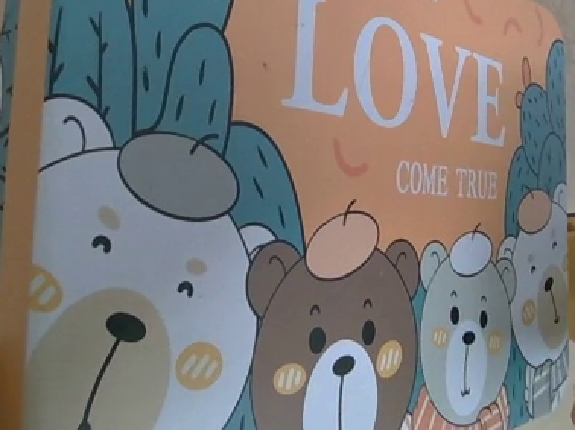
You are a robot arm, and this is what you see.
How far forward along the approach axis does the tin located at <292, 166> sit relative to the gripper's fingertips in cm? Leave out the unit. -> 2.9
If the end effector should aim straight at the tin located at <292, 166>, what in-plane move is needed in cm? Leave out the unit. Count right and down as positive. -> (+0.3, -2.0)
